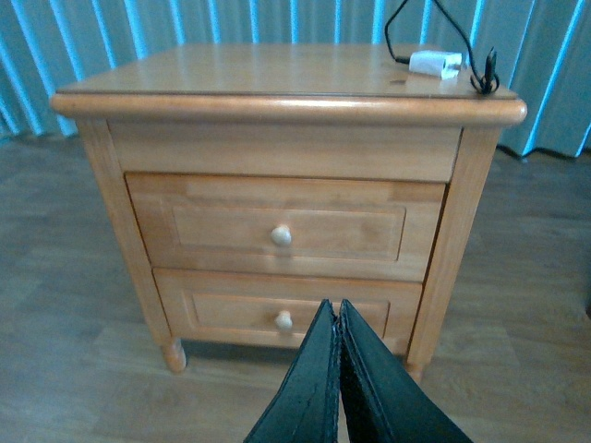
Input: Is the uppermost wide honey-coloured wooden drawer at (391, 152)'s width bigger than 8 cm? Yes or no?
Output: No.
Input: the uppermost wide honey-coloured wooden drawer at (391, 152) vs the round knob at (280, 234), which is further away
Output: The round knob.
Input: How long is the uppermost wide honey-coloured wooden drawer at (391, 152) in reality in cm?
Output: About 36.7 cm.
